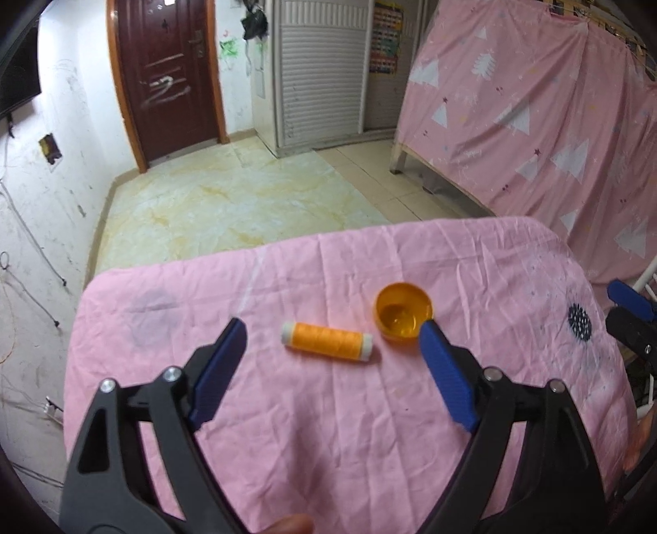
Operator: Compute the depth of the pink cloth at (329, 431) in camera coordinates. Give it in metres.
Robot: 0.124
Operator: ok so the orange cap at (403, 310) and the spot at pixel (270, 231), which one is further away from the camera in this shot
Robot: spot at pixel (270, 231)
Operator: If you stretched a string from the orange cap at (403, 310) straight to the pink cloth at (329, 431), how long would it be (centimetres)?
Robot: 9.9
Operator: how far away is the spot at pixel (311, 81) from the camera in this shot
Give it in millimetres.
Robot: 1470
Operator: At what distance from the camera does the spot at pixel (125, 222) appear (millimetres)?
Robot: 1315
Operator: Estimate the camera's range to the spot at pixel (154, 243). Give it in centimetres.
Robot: 120.9
